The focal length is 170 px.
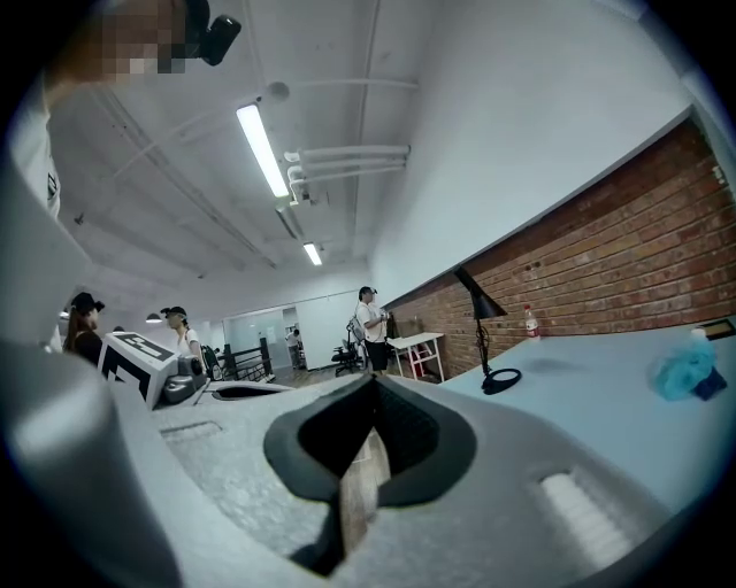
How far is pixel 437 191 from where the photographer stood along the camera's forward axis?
1363 millimetres

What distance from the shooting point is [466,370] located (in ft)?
5.583

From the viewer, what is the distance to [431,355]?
2.048 m

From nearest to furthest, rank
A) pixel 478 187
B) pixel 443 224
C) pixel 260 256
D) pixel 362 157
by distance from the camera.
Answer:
pixel 478 187 → pixel 443 224 → pixel 362 157 → pixel 260 256

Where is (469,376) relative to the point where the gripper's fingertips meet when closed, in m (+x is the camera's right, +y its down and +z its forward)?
(0.503, 0.374, 0.656)

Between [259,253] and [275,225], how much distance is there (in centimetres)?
115.4

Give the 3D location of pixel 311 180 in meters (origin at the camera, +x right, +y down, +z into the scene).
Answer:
(-0.655, -1.204, 1.633)

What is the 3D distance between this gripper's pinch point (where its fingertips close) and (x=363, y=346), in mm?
2447

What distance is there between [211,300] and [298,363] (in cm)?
353.6

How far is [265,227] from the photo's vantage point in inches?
123.59

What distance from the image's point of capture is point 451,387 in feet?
2.346

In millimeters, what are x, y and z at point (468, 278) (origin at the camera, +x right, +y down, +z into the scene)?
(371, -52, 614)

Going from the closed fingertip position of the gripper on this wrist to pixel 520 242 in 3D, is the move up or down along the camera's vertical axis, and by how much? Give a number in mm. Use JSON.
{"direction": "up", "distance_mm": 364}

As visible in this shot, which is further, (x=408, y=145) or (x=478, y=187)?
(x=408, y=145)

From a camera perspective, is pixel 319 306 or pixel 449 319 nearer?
pixel 449 319

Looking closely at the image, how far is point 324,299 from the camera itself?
488.6cm

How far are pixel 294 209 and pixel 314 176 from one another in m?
0.633

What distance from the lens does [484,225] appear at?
3.259 feet

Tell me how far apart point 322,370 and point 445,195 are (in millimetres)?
4800

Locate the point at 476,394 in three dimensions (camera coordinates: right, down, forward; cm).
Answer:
(42.1, 41.2, 57.6)

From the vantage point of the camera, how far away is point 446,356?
2.078 metres

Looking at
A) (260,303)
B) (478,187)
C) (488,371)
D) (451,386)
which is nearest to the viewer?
(488,371)

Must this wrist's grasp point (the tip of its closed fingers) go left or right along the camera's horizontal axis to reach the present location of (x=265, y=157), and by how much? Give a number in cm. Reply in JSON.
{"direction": "left", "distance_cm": 104.6}

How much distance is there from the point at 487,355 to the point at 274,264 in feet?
17.880

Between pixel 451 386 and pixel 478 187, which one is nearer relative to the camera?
pixel 451 386

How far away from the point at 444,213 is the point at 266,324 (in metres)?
5.561

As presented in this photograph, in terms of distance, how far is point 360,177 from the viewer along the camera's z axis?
7.206 ft
